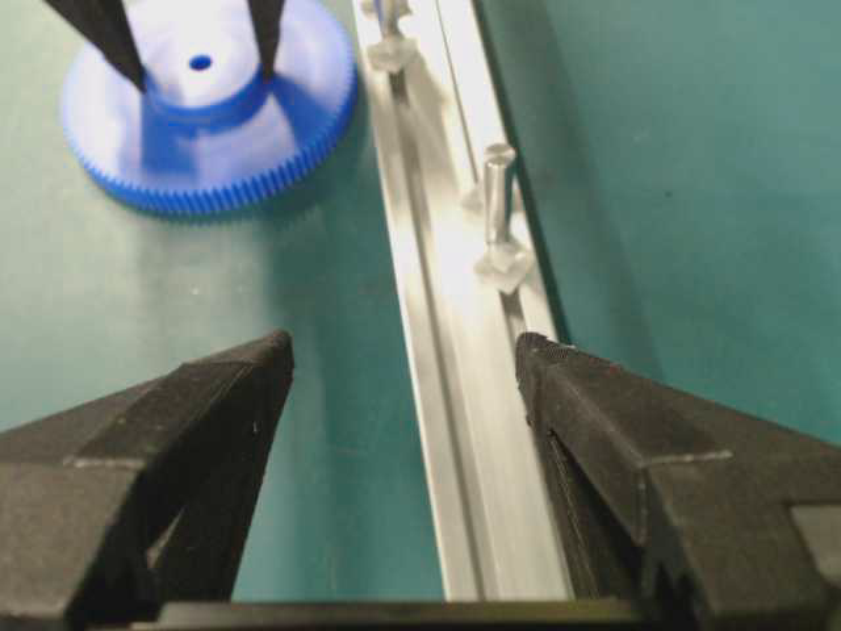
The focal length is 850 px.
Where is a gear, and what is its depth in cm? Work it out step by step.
Location: (157, 164)
Opposite edges: (62, 108), (351, 108)
Size in the image = 351 - 62 = 289 px
Real size: about 15.3 cm
Depth = focal length * real size / size in the image = 850 * 15.3 / 289 = 45.0 cm
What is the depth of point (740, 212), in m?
0.389
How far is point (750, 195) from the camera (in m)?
0.393
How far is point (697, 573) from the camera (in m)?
0.084
